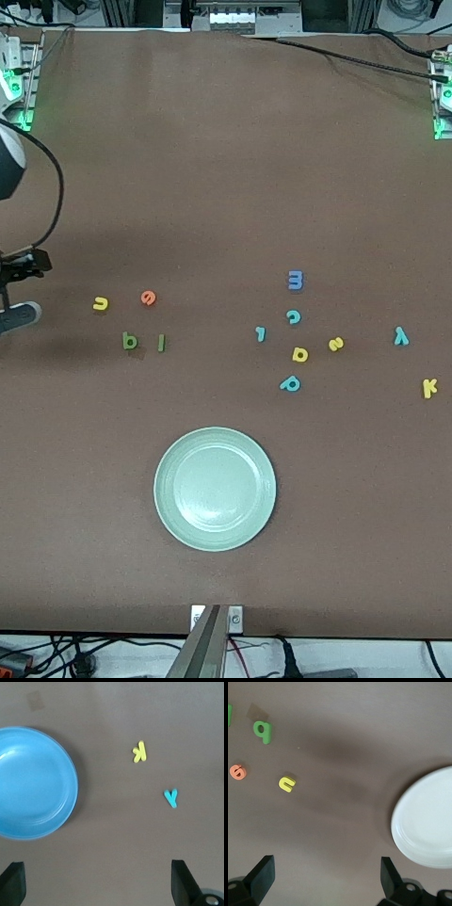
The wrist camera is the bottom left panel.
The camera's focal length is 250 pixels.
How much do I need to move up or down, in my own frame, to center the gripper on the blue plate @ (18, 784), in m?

Up by 0.017 m.

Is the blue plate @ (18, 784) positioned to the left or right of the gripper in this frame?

Left.

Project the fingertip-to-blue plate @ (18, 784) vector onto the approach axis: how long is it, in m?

Around 0.275 m.

